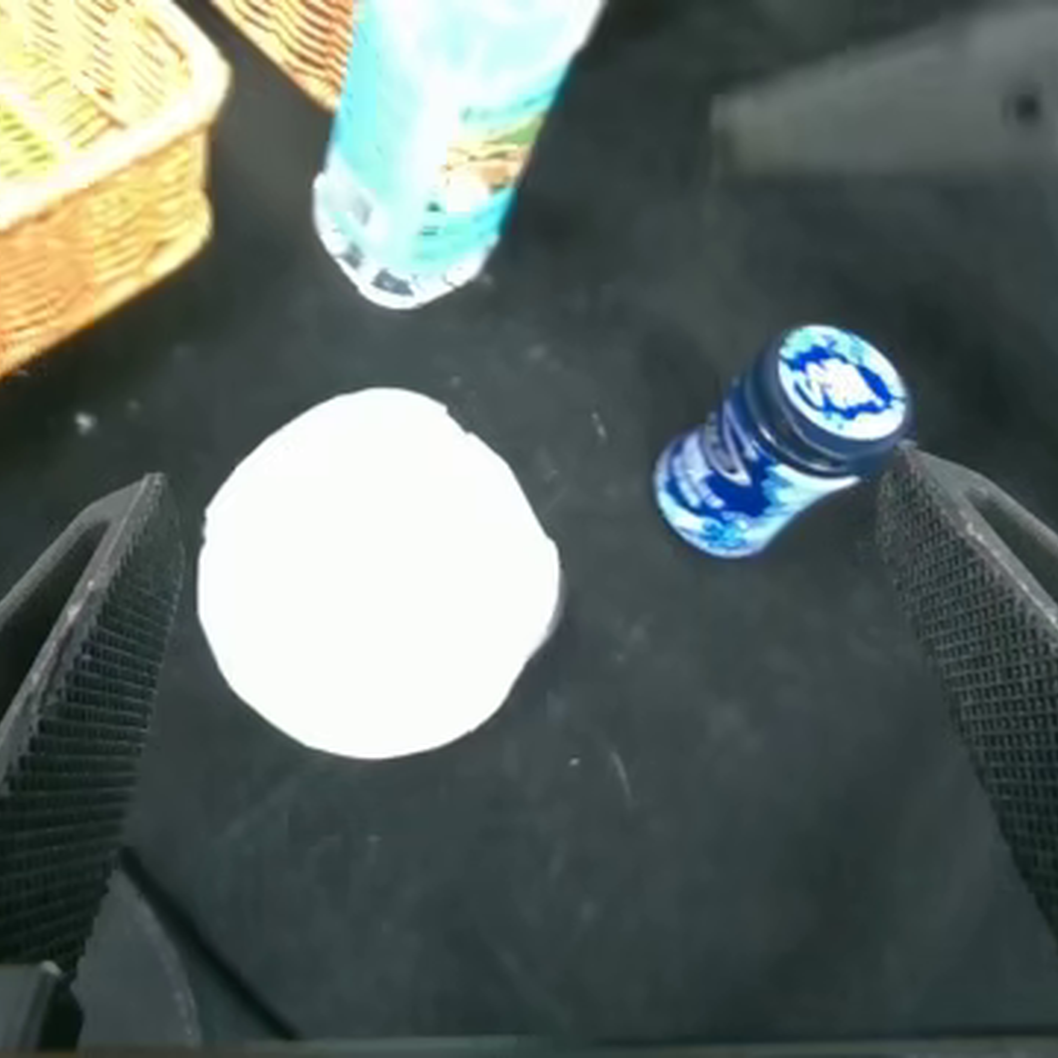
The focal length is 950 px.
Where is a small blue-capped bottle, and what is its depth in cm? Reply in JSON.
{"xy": [806, 427], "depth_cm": 27.2}
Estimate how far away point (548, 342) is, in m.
0.356
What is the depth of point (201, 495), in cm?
29.4
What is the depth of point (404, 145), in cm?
28.4
